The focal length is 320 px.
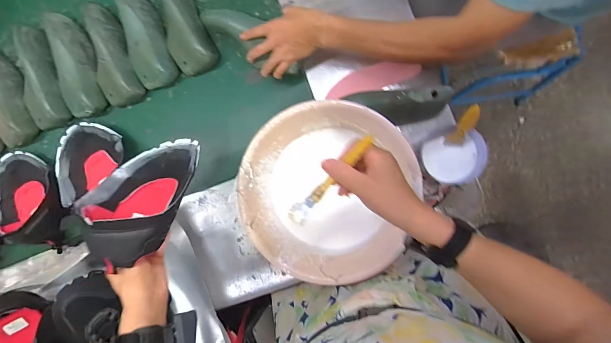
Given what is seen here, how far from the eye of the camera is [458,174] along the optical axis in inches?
22.87

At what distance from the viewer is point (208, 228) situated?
0.712 m

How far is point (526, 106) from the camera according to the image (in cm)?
128.8

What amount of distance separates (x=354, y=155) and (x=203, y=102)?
1.621ft

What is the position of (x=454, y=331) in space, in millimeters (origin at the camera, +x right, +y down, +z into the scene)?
(140, 151, 303)

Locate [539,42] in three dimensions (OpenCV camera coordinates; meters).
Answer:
(0.583, -0.322, 0.798)

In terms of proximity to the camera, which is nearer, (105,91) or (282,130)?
(282,130)

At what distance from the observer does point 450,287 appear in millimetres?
512

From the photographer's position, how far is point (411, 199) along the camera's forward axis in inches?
14.46

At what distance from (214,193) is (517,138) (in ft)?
4.009

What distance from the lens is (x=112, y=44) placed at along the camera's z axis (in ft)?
2.387

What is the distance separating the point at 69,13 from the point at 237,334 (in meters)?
0.862

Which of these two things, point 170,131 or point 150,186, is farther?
point 170,131

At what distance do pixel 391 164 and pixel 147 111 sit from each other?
0.648m

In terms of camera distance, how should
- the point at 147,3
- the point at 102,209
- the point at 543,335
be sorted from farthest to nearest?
the point at 147,3, the point at 102,209, the point at 543,335

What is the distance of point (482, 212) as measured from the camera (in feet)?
4.300

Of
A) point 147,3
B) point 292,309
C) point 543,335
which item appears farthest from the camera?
point 147,3

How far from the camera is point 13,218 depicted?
78.5cm

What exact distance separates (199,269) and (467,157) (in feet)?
1.947

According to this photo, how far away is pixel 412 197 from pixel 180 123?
60.4cm

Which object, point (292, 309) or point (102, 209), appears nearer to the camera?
point (102, 209)

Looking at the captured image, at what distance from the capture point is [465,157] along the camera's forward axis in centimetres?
57.3

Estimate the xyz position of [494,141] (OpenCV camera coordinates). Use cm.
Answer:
(77.4, -12.2, 131.6)
